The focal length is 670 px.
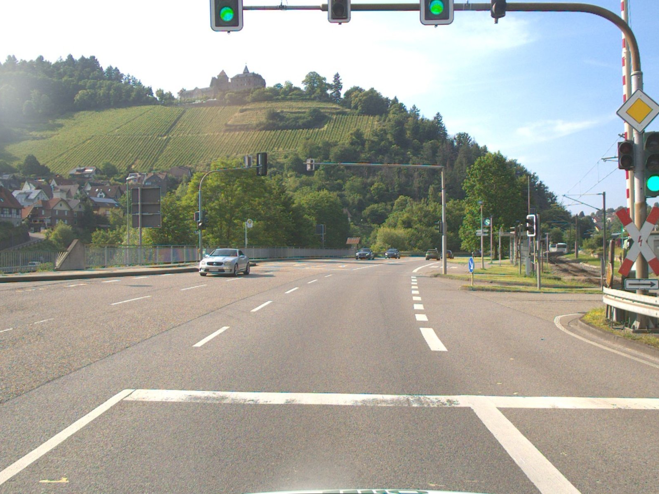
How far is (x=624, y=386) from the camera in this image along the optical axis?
7.73 metres

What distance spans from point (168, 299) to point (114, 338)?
24.6 feet

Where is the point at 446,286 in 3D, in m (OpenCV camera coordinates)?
(4.98, 1.61, 28.34)

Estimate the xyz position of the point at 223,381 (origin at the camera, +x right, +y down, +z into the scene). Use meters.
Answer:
(-1.20, 1.46, 7.59)

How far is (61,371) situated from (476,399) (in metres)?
4.85

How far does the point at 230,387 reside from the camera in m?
7.27

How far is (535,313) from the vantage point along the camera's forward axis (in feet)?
56.6

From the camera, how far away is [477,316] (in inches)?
628

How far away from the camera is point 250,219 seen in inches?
2637

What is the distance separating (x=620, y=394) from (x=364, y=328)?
6143mm

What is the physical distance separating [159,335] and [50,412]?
518cm

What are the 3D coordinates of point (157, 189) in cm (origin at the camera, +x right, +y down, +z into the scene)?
(-1057, -333, 4095)

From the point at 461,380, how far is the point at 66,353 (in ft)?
17.6

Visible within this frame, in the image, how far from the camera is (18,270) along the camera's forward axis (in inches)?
1137

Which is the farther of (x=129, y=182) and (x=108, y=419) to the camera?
(x=129, y=182)

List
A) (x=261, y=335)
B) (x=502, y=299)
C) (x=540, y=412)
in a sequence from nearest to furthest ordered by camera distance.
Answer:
1. (x=540, y=412)
2. (x=261, y=335)
3. (x=502, y=299)

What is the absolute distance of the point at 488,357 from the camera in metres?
9.65

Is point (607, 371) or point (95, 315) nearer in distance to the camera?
point (607, 371)

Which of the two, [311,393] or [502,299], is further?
[502,299]

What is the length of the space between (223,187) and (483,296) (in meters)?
46.1

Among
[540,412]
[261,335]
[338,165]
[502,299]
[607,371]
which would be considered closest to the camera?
[540,412]

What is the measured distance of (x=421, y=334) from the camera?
1212 centimetres

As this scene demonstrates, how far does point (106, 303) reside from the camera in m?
16.6
